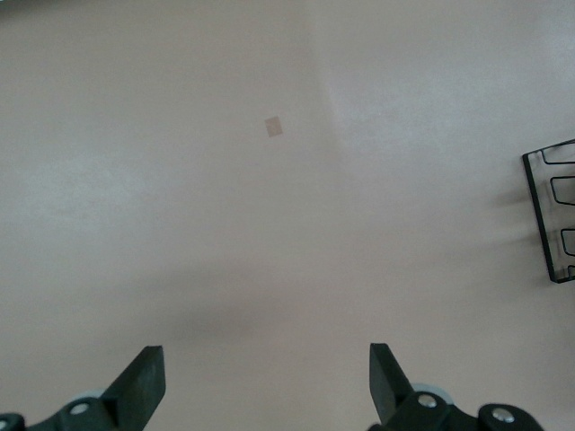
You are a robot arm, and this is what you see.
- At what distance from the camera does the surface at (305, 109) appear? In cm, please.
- By my estimate, the surface at (305, 109) is 57.1 centimeters from the camera.
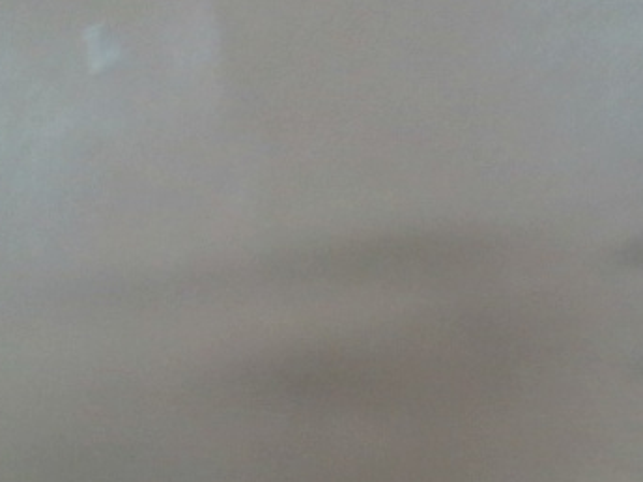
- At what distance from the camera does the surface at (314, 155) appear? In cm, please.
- By my estimate, the surface at (314, 155) is 50.0 centimeters from the camera.
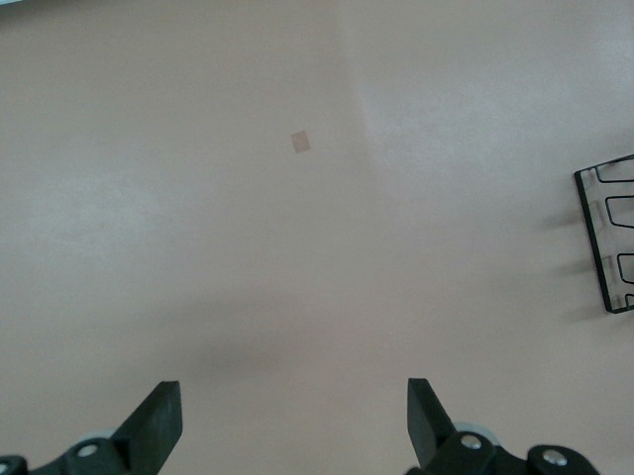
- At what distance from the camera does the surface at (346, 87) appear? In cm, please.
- By my estimate, the surface at (346, 87) is 56.8 centimeters from the camera.
